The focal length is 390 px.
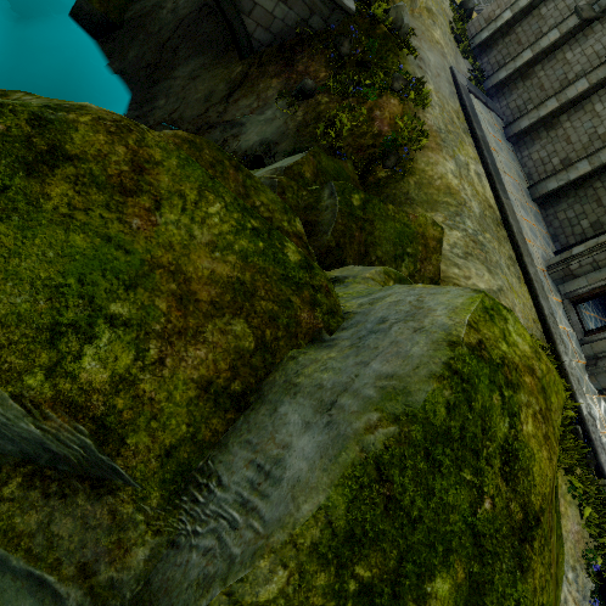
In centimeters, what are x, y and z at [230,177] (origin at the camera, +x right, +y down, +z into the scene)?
(-104, -184, 571)

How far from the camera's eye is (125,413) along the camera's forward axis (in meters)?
2.67

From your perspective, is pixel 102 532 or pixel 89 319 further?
pixel 89 319

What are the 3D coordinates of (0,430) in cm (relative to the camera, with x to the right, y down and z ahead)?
(-189, 79, 255)

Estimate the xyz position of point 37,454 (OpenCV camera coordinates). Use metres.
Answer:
(-1.73, 0.99, 2.65)

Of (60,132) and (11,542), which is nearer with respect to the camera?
(11,542)

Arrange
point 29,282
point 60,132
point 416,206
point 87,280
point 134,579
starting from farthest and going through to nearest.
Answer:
point 416,206 > point 60,132 > point 87,280 > point 29,282 > point 134,579

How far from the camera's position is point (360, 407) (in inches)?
97.9

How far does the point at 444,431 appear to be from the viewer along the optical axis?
242cm

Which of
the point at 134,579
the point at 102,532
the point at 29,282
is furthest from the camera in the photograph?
the point at 29,282

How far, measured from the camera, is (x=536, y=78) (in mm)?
17248

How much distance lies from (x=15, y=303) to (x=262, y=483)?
1.93 m

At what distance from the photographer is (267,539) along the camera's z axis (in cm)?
210

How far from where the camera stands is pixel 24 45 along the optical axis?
15.7 metres

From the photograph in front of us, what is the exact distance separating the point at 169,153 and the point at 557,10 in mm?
22068

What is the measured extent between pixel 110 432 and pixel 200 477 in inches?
26.0

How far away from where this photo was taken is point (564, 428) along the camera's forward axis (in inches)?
352

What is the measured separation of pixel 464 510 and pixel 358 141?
38.3ft

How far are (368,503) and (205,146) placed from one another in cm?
519

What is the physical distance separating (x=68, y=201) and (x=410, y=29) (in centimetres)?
1679

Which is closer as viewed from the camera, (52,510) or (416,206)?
(52,510)

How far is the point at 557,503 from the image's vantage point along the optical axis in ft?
14.7

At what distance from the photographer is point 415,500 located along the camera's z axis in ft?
7.43
